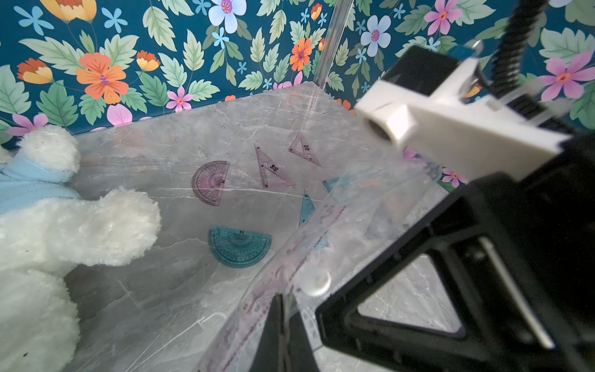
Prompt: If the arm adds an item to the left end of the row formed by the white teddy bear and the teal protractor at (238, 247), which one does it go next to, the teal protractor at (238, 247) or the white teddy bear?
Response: The white teddy bear

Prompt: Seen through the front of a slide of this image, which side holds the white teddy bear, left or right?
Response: Left

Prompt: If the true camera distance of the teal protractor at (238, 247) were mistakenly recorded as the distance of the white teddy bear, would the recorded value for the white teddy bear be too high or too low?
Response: Too high

